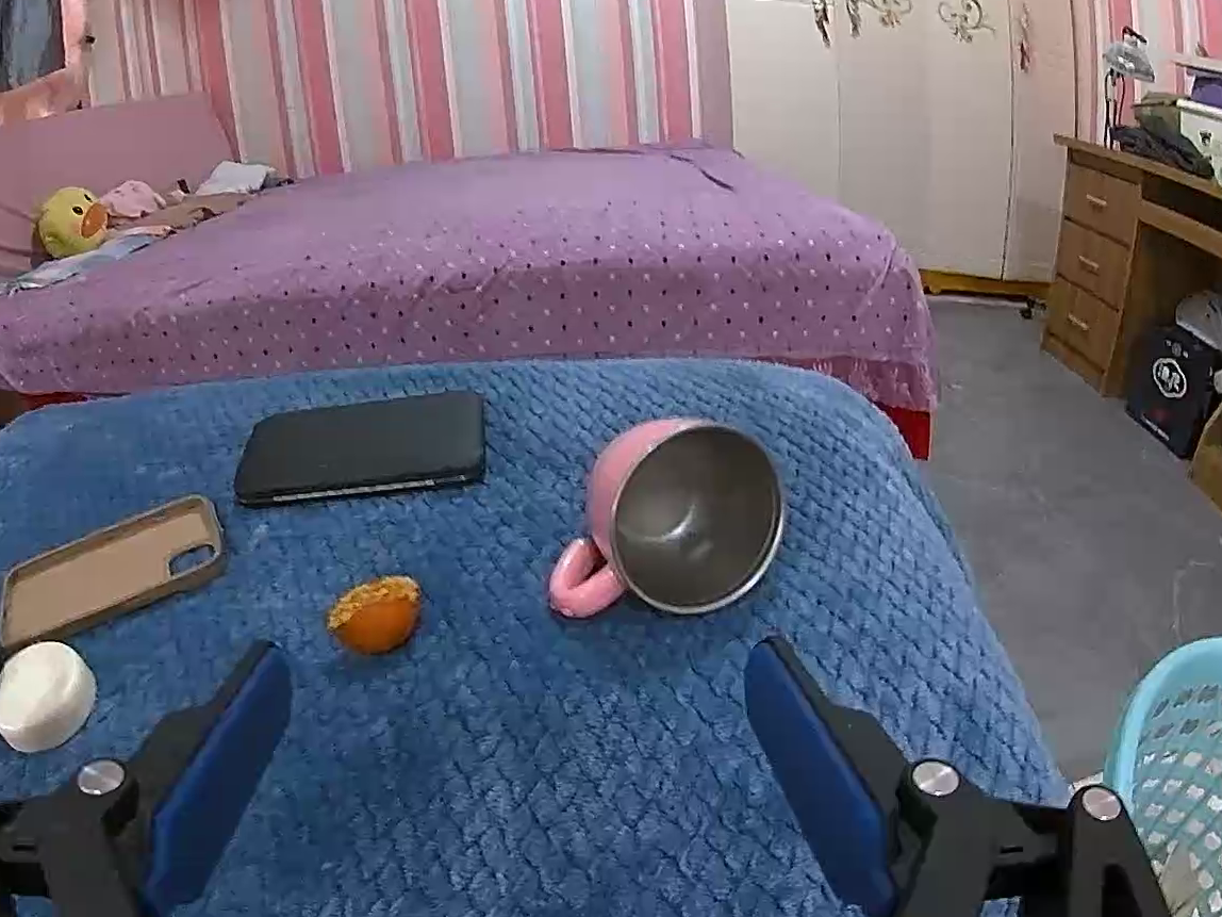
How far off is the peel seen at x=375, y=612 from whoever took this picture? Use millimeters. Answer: Approximately 262 millimeters.
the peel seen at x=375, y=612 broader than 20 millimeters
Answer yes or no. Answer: yes
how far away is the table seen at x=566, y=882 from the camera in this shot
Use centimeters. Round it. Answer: 17 centimeters or so.
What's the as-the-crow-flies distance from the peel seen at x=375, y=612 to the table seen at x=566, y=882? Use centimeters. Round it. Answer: Roughly 13 centimeters in a straight line.
